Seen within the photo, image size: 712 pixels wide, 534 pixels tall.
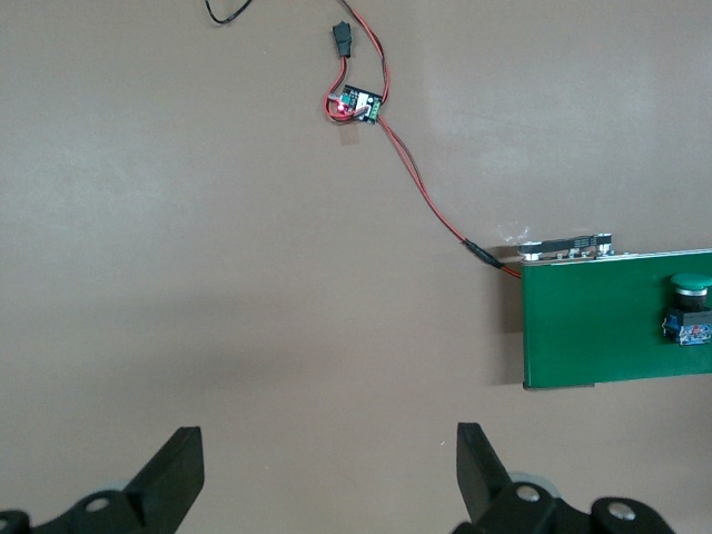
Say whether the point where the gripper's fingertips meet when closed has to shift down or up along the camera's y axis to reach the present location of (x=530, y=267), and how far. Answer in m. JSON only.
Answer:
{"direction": "up", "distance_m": 0.067}

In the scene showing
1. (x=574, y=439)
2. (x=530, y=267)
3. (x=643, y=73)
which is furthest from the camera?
(x=574, y=439)

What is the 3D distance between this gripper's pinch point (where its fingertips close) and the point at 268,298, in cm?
42.0

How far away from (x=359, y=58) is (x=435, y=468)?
1.819 feet

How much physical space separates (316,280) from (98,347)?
0.31m

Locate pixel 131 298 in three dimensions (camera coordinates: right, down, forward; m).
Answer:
(-0.302, 0.036, 0.569)

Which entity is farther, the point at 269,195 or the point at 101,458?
the point at 101,458

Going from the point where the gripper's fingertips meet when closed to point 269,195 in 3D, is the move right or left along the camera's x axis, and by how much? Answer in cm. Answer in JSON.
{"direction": "left", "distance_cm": 10.4}

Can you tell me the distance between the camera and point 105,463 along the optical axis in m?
0.60

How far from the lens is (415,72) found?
529 millimetres

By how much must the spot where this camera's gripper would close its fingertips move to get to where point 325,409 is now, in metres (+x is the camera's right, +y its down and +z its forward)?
(-0.036, 0.127, 0.426)

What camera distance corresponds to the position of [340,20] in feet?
1.71

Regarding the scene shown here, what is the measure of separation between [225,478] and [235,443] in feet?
0.19

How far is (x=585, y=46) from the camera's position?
1.715 ft

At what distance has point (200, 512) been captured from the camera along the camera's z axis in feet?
2.01

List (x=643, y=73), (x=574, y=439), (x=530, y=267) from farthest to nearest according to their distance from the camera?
(x=574, y=439)
(x=643, y=73)
(x=530, y=267)

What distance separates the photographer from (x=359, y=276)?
56.4 cm

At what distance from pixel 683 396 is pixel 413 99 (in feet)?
1.78

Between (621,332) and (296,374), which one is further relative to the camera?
(296,374)

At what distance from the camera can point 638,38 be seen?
0.52 m

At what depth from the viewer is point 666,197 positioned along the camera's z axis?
0.55 m

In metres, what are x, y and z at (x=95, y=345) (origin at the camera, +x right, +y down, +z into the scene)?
(-0.358, 0.100, 0.579)

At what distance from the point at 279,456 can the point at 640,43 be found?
708mm

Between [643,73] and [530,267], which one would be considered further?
[643,73]

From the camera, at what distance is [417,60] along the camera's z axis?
52.7 cm

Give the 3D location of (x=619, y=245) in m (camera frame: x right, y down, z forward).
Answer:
(0.338, -0.034, 0.557)

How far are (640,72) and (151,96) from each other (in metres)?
0.60
